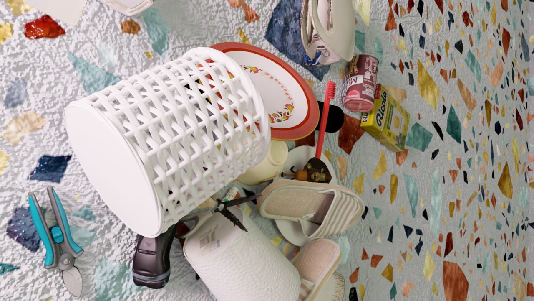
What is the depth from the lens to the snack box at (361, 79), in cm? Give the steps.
Edge pixels: (364, 54), (357, 111)
Actual size parallel to the image plane ~ 13.9 cm
Size in the image = sqrt((364 - 357)**2 + (111 - 54)**2) = 57 px
Focal length ~ 380 px
Distance = focal length * actual size / size in the image = 380 * 13.9 / 57 = 92.7 cm
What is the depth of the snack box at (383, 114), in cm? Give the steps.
Edge pixels: (362, 114), (404, 147)
Actual size parallel to the image plane ~ 14.3 cm
Size in the image = sqrt((404 - 362)**2 + (147 - 114)**2) = 53 px
Distance = focal length * actual size / size in the image = 380 * 14.3 / 53 = 102.5 cm
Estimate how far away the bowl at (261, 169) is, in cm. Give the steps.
Edge pixels: (284, 142), (245, 184)
Actual size parallel to the image plane ~ 10.4 cm
Size in the image = sqrt((284 - 245)**2 + (184 - 142)**2) = 57 px
Distance = focal length * actual size / size in the image = 380 * 10.4 / 57 = 69.3 cm
